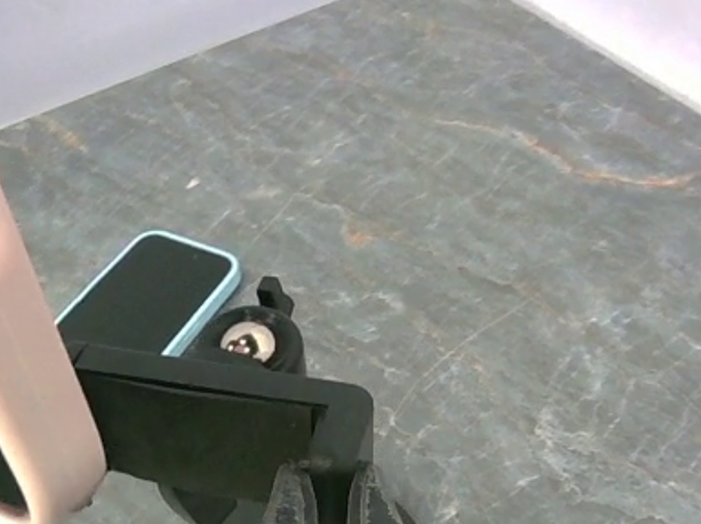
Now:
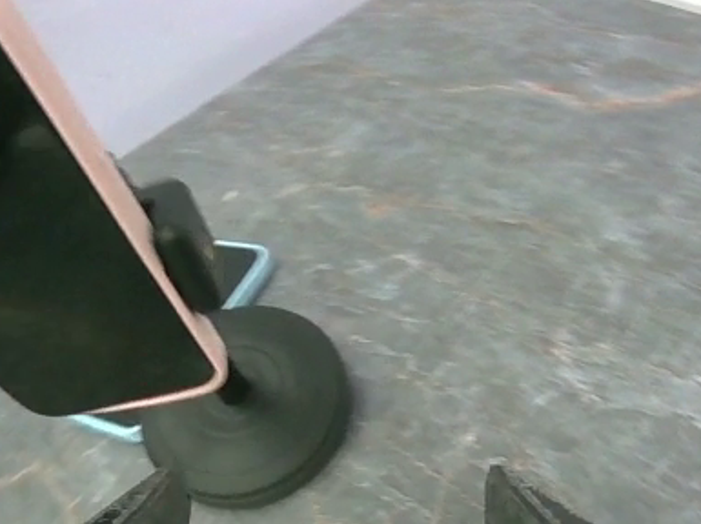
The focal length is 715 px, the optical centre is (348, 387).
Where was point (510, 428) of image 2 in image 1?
[492, 507]
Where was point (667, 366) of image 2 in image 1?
[644, 466]
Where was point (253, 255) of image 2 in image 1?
[227, 265]
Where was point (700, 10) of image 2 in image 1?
[683, 99]
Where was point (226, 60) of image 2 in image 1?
[188, 19]
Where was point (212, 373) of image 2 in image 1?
moved
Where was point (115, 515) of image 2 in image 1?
on the gripper
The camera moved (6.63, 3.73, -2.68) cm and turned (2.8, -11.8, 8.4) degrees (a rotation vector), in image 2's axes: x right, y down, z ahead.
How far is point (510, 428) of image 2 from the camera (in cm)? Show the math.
Match in image 1: (492, 507)
Lens distortion: small
With the camera's turn undone = (492, 507) rotated by (-2.8, 11.8, -8.4) degrees = (676, 517)
Parallax in x = 676 - 510 = 166 px
Pixels from centre = 676 - 348 = 328 px
Depth = (focal length · move right - pixels from centre · move ahead) / parallax = (715 · 6.63 - 328 · (-2.68)) / 166 = (4740.45 - (-879.04)) / 166 = 5619.49 / 166 = 33.9 cm
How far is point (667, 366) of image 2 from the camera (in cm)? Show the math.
Match in image 1: (644, 466)
Lens distortion: small
With the camera's turn undone = (644, 466) rotated by (-2.8, 11.8, -8.4) degrees = (850, 452)
Parallax in x = 850 - 667 = 183 px
Pixels from centre = 850 - 348 = 502 px
Depth = (focal length · move right - pixels from centre · move ahead) / parallax = (715 · 6.63 - 502 · (-2.68)) / 183 = (4740.45 - (-1345.36)) / 183 = 6085.81 / 183 = 33.3 cm
